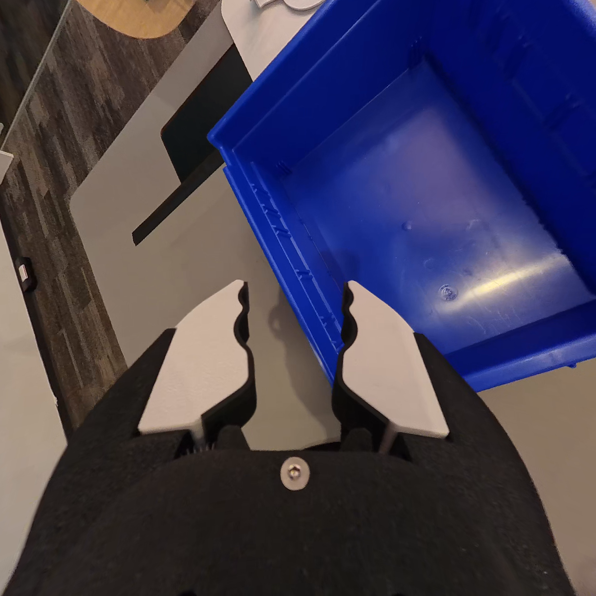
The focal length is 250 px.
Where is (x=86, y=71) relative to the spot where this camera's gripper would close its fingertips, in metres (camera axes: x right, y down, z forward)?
(-1.411, -1.503, 1.522)

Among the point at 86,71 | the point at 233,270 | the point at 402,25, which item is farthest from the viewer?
the point at 86,71

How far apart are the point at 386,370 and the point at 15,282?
3.155 metres

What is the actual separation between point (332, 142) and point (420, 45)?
0.342 ft

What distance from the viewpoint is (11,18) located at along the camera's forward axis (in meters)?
2.069

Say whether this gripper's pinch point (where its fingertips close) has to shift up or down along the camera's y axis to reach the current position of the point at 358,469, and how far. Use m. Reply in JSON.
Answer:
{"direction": "down", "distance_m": 0.042}

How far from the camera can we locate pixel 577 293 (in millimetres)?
203

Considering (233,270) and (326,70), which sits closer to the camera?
(326,70)

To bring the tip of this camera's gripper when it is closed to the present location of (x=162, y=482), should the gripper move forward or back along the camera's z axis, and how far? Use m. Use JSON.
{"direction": "back", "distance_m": 0.097}

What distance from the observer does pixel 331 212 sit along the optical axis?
0.281 m

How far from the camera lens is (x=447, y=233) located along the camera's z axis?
9.34 inches

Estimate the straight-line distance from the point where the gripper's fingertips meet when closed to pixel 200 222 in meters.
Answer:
0.277

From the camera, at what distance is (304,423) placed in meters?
0.312

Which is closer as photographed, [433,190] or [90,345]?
[433,190]

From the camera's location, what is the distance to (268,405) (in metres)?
0.333

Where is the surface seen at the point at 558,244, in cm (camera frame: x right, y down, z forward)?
(21.4, -4.4, 20.5)

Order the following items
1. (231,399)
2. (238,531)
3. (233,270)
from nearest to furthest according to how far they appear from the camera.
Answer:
1. (238,531)
2. (231,399)
3. (233,270)

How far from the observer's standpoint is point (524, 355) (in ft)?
0.600

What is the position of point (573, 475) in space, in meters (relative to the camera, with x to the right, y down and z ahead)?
(0.231, 0.149, 0.210)

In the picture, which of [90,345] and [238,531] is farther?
[90,345]

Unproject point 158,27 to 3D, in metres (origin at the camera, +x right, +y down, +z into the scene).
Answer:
(-0.110, -0.214, 0.198)

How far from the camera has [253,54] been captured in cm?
30.6

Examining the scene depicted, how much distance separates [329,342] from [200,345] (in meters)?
0.139

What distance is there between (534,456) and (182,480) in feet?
1.003

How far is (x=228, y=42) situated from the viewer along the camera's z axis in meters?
0.324

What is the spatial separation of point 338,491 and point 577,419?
11.12 inches

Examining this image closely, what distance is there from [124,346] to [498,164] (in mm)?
574
